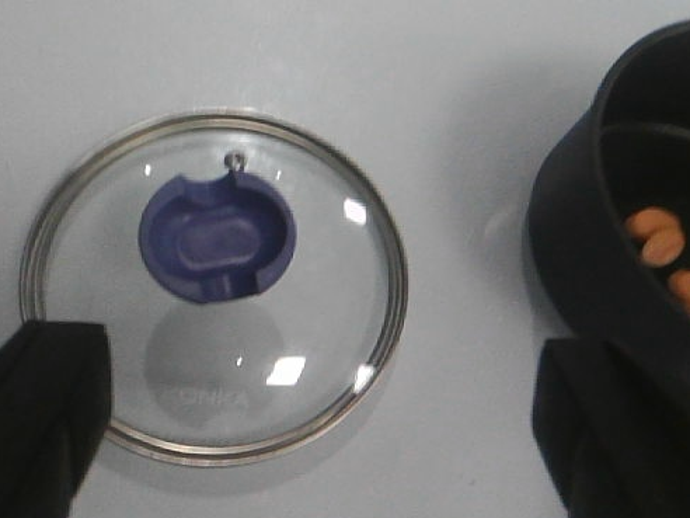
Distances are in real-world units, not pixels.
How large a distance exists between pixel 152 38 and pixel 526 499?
28.9cm

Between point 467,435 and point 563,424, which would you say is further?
point 467,435

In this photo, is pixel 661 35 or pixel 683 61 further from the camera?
pixel 683 61

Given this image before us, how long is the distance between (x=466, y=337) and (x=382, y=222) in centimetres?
6.8

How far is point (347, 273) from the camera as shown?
33.1cm

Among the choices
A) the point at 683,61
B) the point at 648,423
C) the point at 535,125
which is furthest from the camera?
the point at 535,125

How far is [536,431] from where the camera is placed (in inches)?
4.47

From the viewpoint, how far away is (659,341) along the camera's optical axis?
10.70 inches

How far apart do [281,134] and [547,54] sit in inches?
6.50

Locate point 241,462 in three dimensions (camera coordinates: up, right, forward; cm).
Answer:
(-8.4, -4.3, 29.0)

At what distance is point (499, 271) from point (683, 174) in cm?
12.0

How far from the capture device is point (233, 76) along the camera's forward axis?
0.357m

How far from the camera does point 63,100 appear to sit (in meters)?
0.339

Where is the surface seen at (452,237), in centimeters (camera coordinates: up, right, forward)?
(1.1, 5.4, 34.5)

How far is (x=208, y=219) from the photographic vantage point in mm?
278

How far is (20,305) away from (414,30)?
0.249 metres

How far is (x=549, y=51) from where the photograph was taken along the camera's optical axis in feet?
1.286

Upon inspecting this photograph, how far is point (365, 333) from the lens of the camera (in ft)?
1.058

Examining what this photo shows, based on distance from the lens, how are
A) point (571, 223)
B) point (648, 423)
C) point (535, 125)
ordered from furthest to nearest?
point (535, 125) > point (571, 223) > point (648, 423)

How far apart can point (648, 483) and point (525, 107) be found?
0.322 meters

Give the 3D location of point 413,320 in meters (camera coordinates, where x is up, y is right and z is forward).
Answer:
(-0.029, 0.032, 0.328)

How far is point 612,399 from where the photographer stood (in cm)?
9.4

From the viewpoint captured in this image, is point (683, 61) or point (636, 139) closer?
point (683, 61)
